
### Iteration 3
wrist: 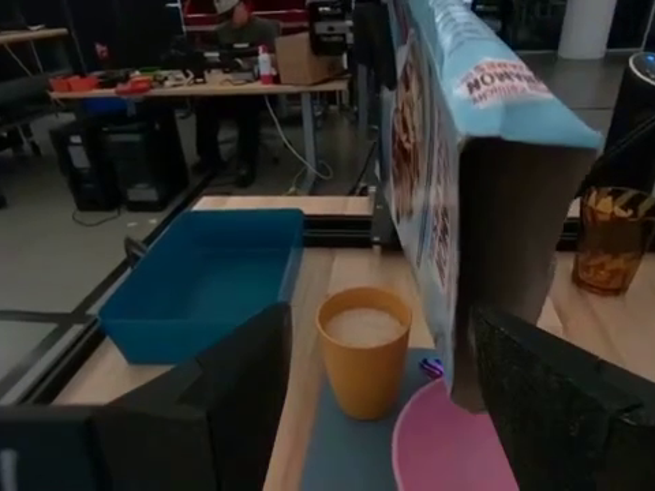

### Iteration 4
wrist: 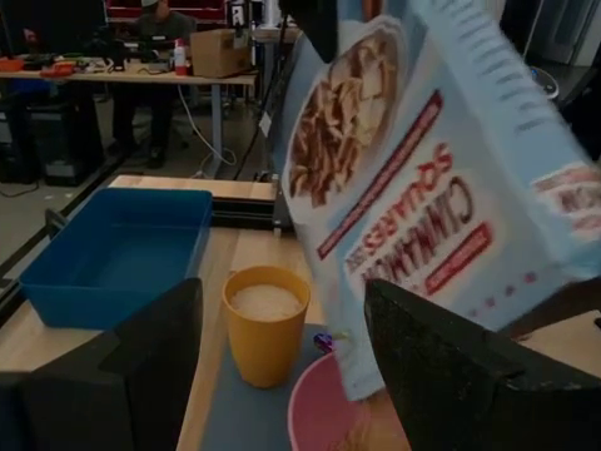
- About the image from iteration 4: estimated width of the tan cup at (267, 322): 2.6 inches
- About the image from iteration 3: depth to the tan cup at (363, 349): 13.3 inches
